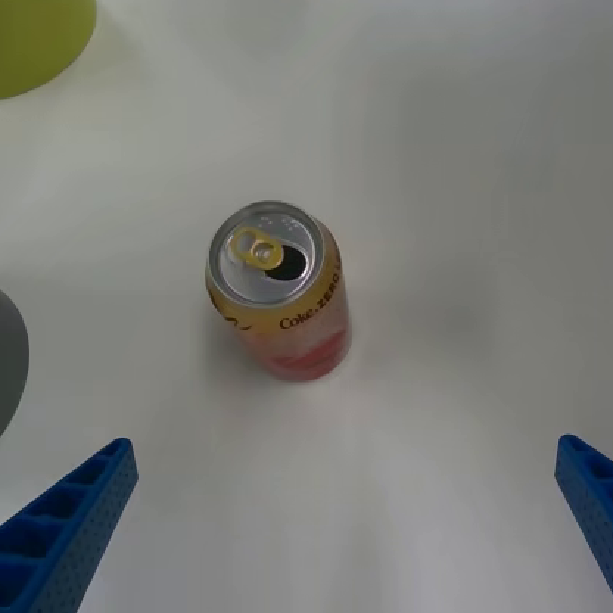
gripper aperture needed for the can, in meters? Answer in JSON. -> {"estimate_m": 0.062}
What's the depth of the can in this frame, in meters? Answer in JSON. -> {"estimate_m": 0.263}
